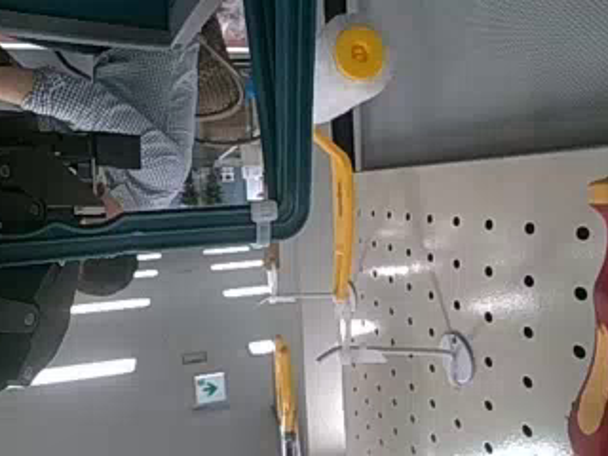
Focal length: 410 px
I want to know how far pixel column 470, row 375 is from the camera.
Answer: 0.280 m
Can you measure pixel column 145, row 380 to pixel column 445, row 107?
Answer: 3.597 m
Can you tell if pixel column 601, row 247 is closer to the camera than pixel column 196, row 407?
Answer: Yes
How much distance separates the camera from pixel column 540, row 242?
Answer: 0.225 m
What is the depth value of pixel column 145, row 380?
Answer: 3.328 m
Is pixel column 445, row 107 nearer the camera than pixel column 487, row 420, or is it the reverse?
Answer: Pixel column 487, row 420
